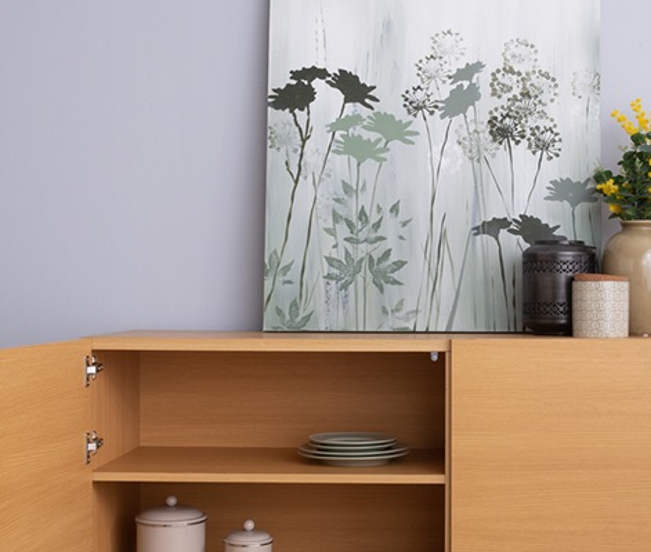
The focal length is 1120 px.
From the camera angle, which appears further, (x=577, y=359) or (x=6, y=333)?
(x=6, y=333)

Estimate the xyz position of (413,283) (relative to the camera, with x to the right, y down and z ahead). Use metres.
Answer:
(0.22, 0.02, 2.77)

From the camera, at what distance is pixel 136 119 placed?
2902 mm

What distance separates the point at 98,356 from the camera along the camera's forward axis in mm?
2502

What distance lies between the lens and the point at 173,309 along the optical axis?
2.89 metres

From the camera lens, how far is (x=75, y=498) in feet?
7.66

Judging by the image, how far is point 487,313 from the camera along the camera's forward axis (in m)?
2.76

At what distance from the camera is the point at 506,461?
7.69 ft

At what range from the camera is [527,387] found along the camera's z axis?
234cm

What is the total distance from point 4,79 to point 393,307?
3.77 ft

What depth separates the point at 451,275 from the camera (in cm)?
277

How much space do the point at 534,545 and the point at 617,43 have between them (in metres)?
1.29

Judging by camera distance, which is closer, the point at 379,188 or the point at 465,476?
the point at 465,476

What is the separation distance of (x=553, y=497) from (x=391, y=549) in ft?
2.02

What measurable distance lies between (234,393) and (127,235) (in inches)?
19.3

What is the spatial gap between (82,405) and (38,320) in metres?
0.60

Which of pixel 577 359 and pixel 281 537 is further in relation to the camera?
pixel 281 537

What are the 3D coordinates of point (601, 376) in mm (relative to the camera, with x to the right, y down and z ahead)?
(585, 212, 2323)

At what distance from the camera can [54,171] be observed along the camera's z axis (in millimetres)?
2917

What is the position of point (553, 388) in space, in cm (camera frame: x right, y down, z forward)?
(48, 24, 233)

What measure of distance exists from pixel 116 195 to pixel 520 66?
1.07 m
